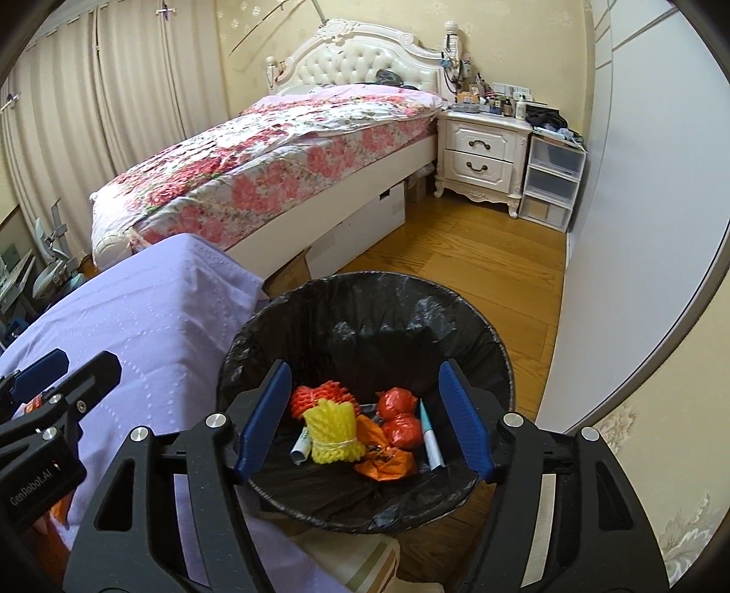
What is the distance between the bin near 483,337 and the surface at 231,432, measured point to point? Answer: 9.5 inches
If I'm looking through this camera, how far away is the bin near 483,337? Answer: 10.0 inches
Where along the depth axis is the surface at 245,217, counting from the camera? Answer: 27.3 inches
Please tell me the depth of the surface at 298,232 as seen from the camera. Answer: 35.2 inches
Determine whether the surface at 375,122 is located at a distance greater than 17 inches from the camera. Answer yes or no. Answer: yes
